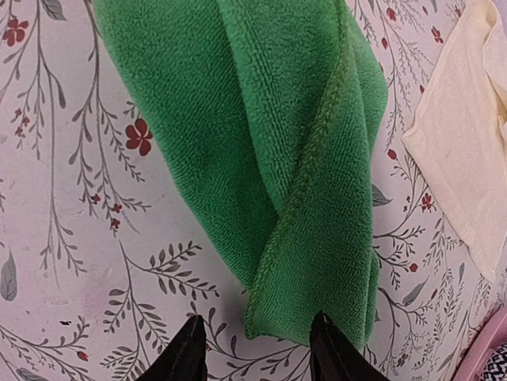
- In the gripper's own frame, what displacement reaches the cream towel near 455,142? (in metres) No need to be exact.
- 0.16 m to the right, 0.05 m up, 0.11 m forward
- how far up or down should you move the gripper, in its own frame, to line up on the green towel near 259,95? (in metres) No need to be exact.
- 0.08 m up
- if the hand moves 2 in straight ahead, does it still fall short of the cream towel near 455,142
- yes
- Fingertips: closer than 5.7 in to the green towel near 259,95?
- yes
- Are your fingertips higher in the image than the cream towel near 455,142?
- no
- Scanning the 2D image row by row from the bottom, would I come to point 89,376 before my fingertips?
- yes
